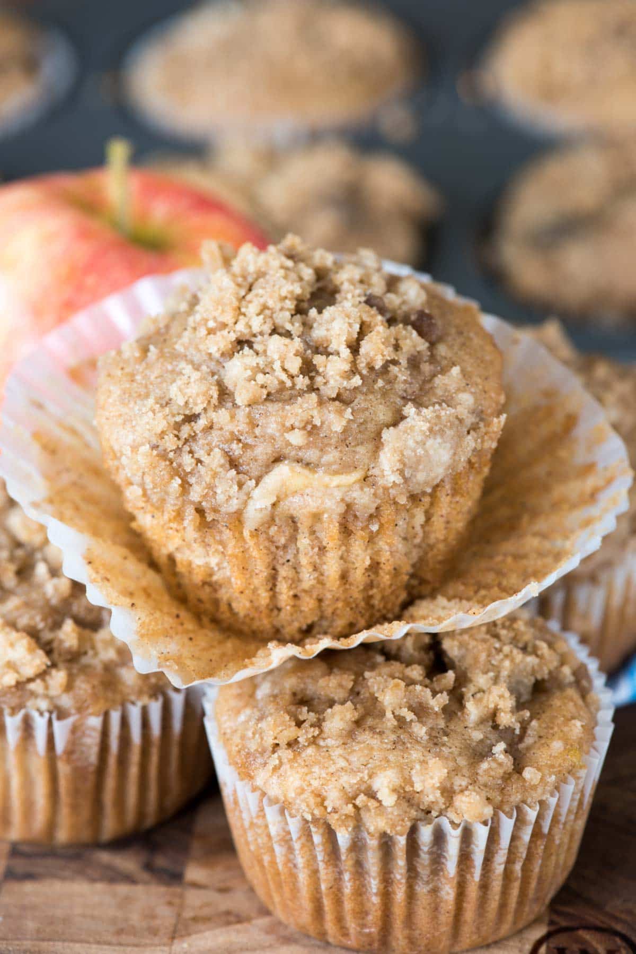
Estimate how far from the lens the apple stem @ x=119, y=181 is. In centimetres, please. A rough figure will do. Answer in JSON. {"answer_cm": 32}
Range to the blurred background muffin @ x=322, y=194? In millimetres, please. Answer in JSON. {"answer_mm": 442}
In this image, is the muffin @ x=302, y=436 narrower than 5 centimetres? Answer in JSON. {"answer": false}
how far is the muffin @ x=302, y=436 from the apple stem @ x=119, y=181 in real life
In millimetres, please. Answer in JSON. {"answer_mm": 95}
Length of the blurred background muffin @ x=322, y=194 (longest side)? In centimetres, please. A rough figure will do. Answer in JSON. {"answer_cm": 8}
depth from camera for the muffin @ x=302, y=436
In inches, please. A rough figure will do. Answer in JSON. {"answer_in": 10}
